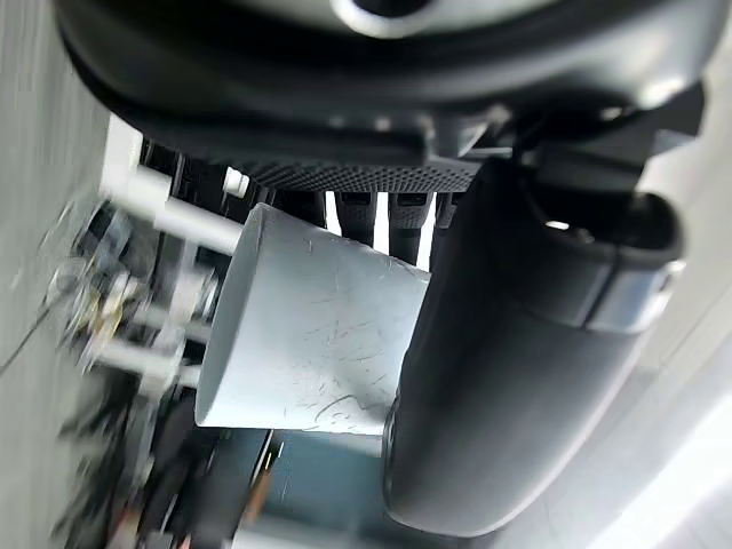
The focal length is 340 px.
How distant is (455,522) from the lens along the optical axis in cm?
7.7

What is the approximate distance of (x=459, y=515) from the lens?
0.075 m

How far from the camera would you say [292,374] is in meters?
0.093

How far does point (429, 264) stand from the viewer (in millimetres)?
161

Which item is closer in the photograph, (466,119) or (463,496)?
(466,119)

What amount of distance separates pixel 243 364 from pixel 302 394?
0.060ft

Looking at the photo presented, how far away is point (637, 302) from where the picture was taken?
0.151ft

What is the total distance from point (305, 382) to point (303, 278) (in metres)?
0.029

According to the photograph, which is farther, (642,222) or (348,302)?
(348,302)

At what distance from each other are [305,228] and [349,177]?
0.110ft

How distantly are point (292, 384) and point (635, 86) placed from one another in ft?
0.303

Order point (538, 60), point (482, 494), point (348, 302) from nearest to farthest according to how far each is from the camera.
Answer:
point (538, 60) < point (482, 494) < point (348, 302)

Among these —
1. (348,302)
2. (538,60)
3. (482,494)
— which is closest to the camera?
(538,60)

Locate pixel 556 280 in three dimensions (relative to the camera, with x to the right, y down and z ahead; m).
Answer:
(0.023, -0.001, 0.045)

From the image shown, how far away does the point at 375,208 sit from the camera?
12.7 centimetres

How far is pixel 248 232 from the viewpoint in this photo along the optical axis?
0.122 meters

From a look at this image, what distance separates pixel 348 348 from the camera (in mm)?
97

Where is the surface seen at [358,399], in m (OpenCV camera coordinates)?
(-0.007, 0.032, 0.100)

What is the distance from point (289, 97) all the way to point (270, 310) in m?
0.059

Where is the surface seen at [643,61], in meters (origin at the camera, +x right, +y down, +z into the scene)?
(0.029, -0.025, 0.038)

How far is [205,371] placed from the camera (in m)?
0.122

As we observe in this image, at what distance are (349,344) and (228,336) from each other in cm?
5.5

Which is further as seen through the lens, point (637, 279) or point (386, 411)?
point (386, 411)
